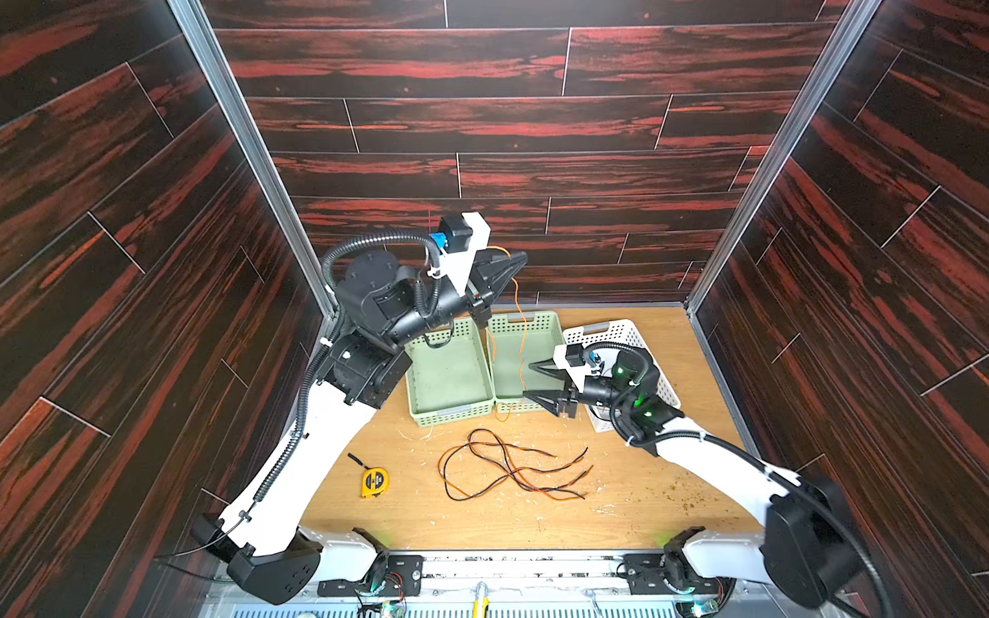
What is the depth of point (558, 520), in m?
0.826
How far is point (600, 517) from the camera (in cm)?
82.7
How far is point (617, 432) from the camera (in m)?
0.638
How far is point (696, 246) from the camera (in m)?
1.078
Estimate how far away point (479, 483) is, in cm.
87.9
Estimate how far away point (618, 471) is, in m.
0.890
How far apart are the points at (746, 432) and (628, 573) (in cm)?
52.1
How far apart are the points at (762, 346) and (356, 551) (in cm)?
99.8
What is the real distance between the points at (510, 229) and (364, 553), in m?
0.793
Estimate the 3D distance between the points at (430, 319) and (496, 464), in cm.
53.1
